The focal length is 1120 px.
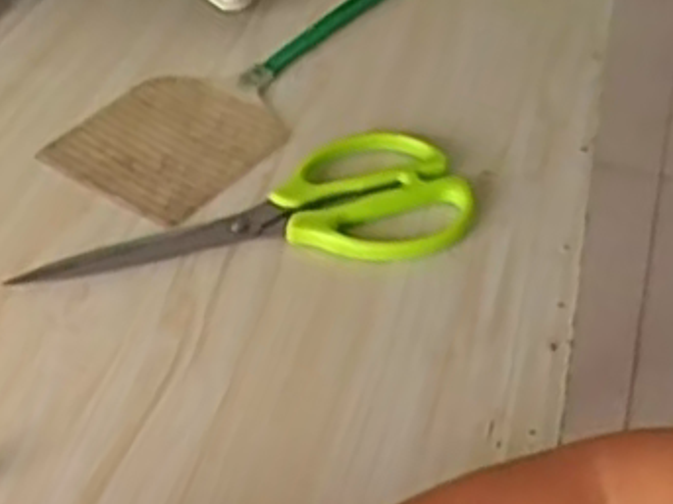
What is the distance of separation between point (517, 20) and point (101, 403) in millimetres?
396

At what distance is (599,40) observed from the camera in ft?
2.419

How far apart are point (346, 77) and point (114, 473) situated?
0.322 m

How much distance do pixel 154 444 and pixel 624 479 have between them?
20.6 cm

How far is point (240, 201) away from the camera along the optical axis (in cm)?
60.9

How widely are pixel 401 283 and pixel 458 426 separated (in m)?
0.090

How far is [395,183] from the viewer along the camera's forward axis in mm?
615

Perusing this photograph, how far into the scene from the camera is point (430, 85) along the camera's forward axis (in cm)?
70.3

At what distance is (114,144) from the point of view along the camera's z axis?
2.108ft

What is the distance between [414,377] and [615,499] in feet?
0.505

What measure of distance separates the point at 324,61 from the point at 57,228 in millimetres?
214

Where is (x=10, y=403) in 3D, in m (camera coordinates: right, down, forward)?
(-0.148, 0.069, 0.500)

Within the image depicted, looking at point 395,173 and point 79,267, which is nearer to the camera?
point 79,267

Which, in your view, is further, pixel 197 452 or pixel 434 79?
pixel 434 79

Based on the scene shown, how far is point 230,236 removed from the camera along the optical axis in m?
0.583

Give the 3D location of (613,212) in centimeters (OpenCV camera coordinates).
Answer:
(41.9, -6.1, 174.1)

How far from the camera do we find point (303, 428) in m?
0.511

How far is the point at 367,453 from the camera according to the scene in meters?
0.503

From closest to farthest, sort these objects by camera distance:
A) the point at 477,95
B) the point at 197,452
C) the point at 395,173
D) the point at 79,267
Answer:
the point at 197,452
the point at 79,267
the point at 395,173
the point at 477,95

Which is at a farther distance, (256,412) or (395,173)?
(395,173)

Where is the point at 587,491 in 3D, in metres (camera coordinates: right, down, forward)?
(0.086, 0.083, 0.399)

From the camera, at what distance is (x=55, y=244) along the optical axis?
0.576m

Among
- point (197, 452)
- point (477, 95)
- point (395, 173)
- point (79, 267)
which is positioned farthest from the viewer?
point (477, 95)
